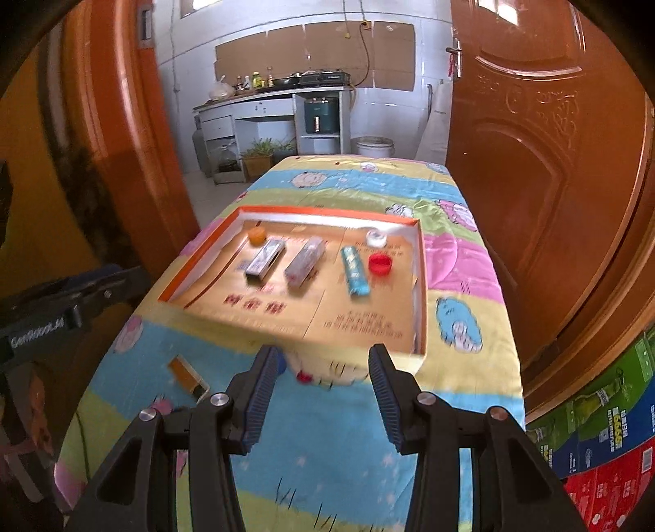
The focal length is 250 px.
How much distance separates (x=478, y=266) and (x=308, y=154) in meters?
1.81

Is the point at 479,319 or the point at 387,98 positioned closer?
the point at 479,319

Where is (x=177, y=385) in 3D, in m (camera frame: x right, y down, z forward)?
(-0.154, 0.104, 0.215)

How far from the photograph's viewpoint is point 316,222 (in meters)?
0.39

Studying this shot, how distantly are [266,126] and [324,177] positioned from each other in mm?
1708

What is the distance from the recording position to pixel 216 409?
6.9 cm

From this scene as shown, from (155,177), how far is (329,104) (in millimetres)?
1651

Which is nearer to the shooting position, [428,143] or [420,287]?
[420,287]

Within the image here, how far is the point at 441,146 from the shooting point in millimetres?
1231

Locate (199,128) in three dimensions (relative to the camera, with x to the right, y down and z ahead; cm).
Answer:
(-117.8, -147.7, 180.1)

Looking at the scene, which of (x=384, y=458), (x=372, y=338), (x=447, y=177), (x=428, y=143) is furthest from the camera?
(x=428, y=143)

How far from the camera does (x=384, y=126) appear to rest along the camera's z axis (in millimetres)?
1758

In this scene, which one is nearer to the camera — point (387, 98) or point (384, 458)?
point (384, 458)

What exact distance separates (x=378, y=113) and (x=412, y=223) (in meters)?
1.92

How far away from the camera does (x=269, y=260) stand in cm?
32.2

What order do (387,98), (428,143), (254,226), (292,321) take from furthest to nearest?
(387,98) → (428,143) → (254,226) → (292,321)

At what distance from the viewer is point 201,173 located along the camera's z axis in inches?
91.11

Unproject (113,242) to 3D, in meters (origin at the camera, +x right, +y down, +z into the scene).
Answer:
(-0.304, -0.062, 0.261)

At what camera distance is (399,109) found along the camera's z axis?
1.63 meters

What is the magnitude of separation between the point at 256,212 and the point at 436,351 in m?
0.35

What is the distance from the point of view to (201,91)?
5.675 feet

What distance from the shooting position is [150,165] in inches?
11.07

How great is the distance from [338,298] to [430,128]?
1527 millimetres
